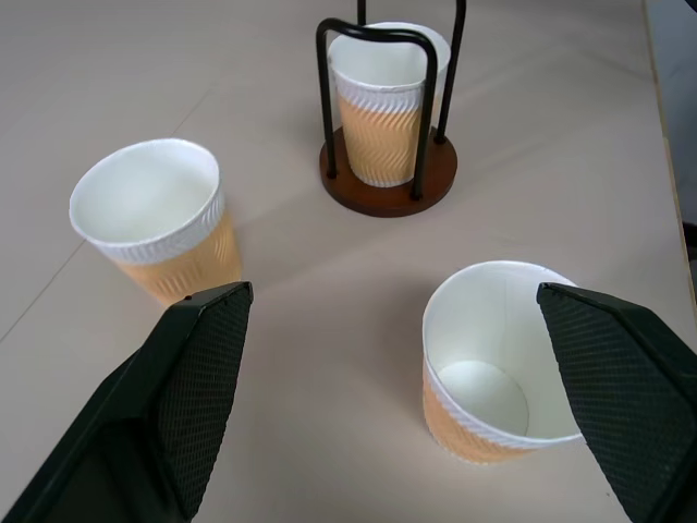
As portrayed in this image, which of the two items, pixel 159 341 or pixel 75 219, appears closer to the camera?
pixel 159 341

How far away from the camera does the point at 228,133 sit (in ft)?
1.195

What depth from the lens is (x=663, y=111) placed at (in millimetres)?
358

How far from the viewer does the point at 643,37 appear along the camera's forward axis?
41.2 cm

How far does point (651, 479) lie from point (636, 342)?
2.1cm

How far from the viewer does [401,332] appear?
26.4 cm

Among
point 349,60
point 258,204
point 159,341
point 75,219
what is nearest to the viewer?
point 159,341

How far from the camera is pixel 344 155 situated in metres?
0.330

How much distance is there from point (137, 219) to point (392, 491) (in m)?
0.200

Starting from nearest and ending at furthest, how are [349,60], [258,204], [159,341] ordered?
[159,341] < [349,60] < [258,204]

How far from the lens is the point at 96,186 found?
22.0 cm

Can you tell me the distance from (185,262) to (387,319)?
124 millimetres

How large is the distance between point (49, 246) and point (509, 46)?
0.437 m

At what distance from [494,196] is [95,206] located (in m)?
0.258

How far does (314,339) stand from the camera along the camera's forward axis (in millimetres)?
264

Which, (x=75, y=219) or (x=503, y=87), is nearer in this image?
(x=75, y=219)

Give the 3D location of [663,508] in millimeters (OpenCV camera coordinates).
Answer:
(47, 37, 64)

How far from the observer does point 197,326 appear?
7.2 cm

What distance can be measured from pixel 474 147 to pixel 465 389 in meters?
0.206

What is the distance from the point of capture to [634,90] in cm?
37.2

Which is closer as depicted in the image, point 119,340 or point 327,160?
point 119,340

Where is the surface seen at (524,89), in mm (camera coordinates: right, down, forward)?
(157, -155, 379)

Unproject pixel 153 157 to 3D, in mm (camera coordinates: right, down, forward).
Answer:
(-106, -58, 232)
